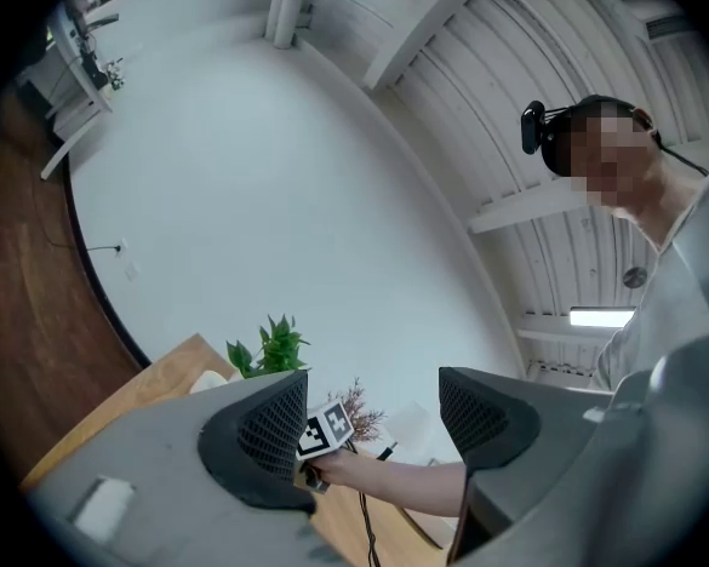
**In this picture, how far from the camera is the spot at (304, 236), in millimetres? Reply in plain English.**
The distance between the lens and the spot at (304, 236) is 1158 millimetres.

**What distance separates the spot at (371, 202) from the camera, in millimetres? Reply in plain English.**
The range from the camera to the spot at (371, 202) is 1318 millimetres.

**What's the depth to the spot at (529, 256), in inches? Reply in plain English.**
The spot at (529, 256) is at a depth of 55.1 inches.

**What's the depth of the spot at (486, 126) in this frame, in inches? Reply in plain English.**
In this image, the depth of the spot at (486, 126) is roughly 37.8 inches.

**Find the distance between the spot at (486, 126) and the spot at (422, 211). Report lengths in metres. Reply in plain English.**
A string stretched from the spot at (486, 126) to the spot at (422, 211) would measure 0.932 metres.

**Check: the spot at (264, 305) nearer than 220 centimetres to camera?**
Yep

